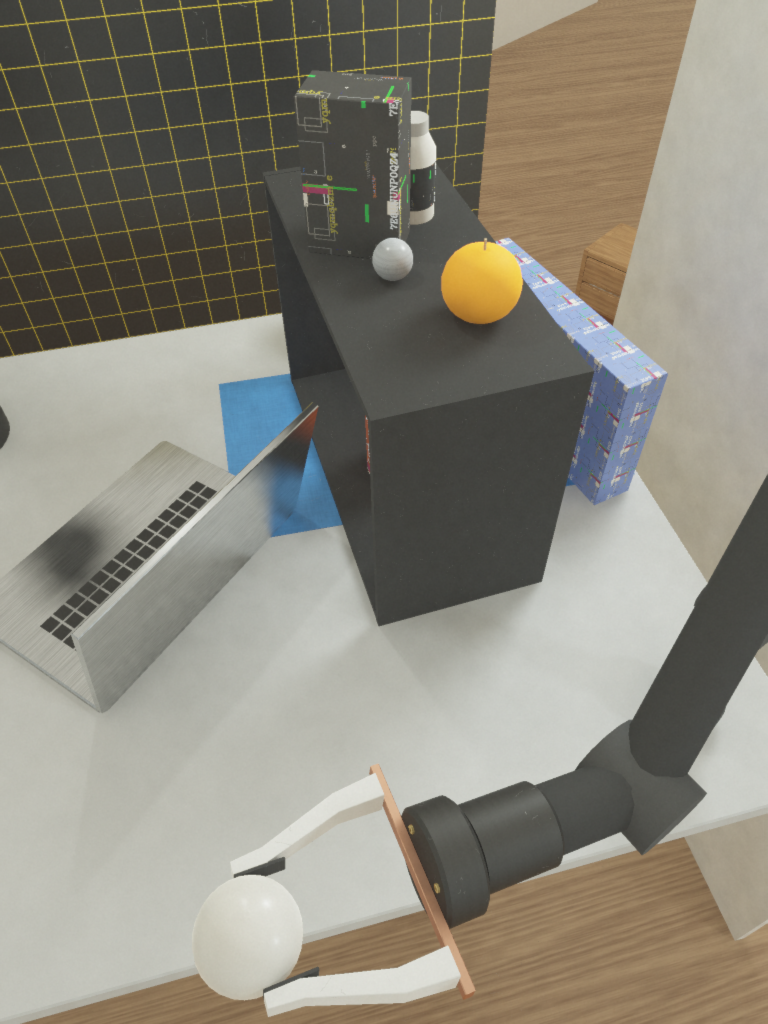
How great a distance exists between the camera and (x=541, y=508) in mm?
799

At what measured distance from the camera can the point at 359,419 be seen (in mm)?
1085

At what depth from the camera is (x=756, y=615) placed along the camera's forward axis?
1.444ft

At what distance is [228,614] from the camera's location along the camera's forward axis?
89.0cm

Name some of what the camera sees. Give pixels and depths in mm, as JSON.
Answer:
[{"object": "laptop", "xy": [127, 542], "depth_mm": 944}]

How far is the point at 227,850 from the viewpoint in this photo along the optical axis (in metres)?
0.722

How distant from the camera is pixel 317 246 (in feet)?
2.592

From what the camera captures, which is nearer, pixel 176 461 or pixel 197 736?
pixel 197 736

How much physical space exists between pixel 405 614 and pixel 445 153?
89.8 cm

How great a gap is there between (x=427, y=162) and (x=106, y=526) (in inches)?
22.47

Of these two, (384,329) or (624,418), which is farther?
(624,418)

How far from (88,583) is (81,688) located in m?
0.138

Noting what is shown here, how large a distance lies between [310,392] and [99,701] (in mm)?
538

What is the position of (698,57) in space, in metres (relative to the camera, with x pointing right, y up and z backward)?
(0.445, 0.643, -1.087)

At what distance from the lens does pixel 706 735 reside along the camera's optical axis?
1.503 feet

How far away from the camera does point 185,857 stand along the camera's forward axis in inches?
28.27

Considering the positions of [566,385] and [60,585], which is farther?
[60,585]

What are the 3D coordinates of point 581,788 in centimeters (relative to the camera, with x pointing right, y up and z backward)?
(11.7, -16.4, -45.5)
